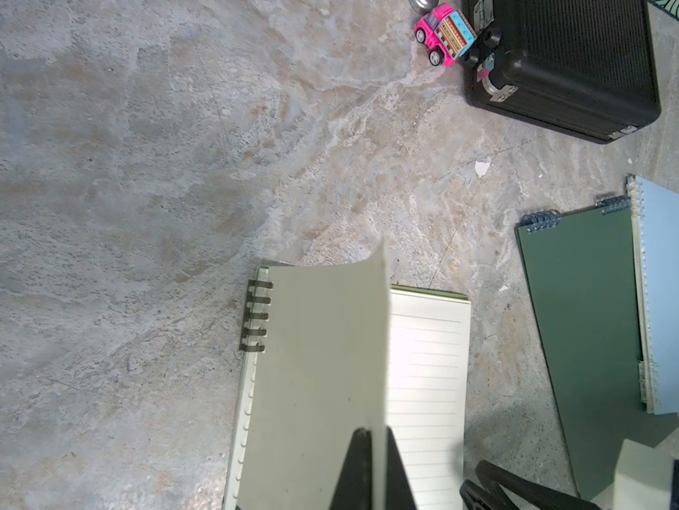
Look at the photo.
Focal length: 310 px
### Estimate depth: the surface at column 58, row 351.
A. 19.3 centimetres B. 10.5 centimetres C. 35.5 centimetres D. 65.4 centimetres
A. 19.3 centimetres

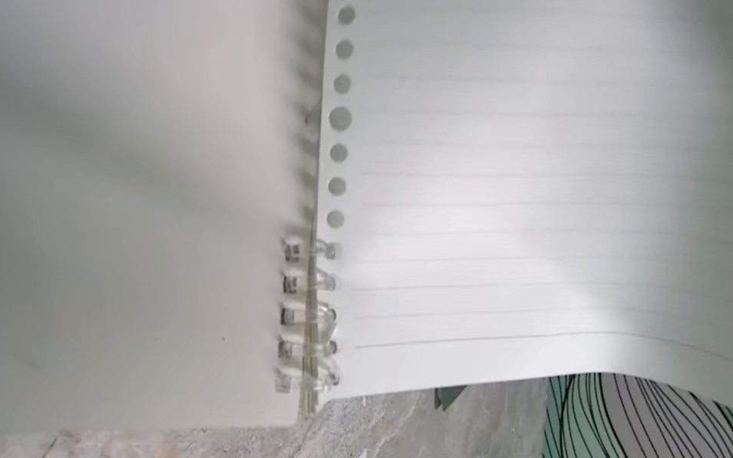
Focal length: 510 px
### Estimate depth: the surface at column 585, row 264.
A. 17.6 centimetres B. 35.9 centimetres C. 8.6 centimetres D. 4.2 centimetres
A. 17.6 centimetres

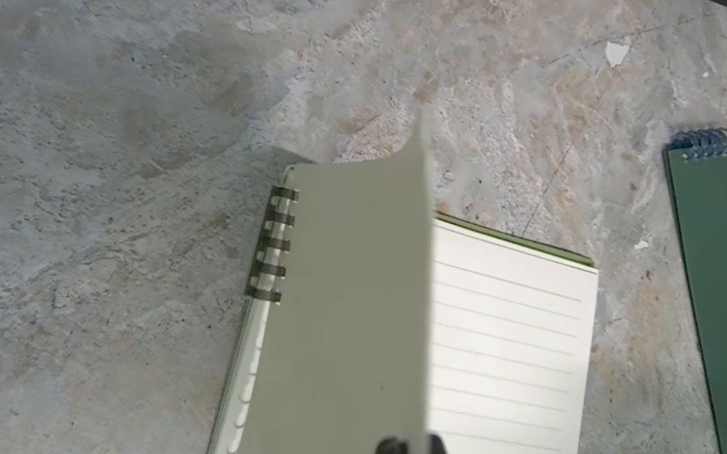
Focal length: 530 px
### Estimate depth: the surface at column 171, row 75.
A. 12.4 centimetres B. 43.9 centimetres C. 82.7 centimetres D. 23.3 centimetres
D. 23.3 centimetres

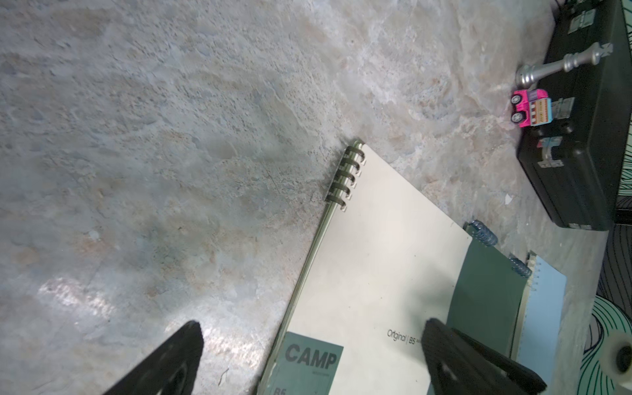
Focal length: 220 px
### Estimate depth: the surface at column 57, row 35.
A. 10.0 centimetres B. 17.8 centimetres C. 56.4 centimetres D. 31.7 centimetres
A. 10.0 centimetres

